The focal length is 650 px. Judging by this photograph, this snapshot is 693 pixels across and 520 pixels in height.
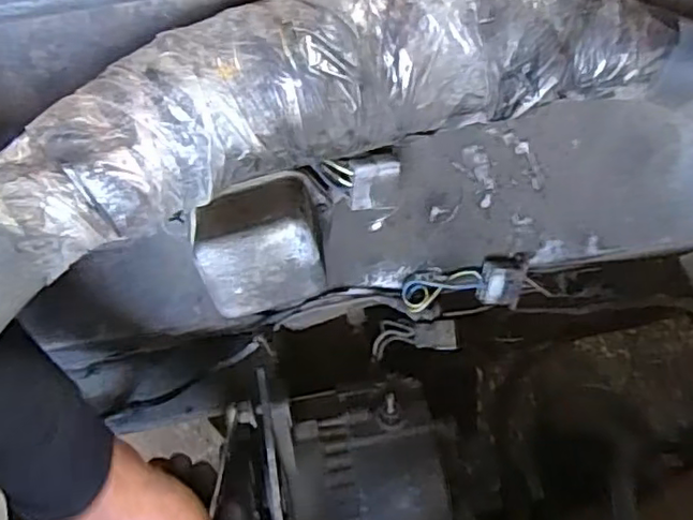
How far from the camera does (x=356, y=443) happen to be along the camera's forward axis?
0.470 meters

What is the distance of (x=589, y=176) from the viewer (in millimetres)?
431

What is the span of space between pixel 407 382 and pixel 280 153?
9.74 inches

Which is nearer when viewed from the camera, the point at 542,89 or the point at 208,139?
the point at 208,139

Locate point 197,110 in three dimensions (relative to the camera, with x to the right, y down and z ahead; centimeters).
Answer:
(-6.4, -6.4, 27.0)

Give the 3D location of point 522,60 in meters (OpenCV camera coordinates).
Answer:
(0.083, -0.095, 0.302)

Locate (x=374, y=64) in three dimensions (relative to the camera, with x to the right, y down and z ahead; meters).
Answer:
(0.013, -0.088, 0.286)

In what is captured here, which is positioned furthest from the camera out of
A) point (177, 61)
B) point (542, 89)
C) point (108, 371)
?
point (108, 371)

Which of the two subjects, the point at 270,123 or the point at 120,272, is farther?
the point at 120,272

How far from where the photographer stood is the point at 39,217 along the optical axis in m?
0.257

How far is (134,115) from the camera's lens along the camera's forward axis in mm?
266

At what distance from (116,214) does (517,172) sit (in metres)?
0.256

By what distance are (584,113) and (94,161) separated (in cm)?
28.9

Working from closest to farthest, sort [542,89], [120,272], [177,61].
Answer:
[177,61]
[542,89]
[120,272]

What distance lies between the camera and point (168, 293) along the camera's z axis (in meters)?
0.438

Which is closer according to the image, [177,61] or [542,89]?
[177,61]

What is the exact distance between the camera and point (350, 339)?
55.6cm

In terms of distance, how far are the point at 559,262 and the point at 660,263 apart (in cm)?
26.4

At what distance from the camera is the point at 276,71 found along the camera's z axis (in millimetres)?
270

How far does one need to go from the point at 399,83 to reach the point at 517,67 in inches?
2.29

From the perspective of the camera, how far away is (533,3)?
0.297 m

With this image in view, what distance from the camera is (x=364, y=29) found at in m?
0.281

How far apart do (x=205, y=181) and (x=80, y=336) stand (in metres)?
0.210
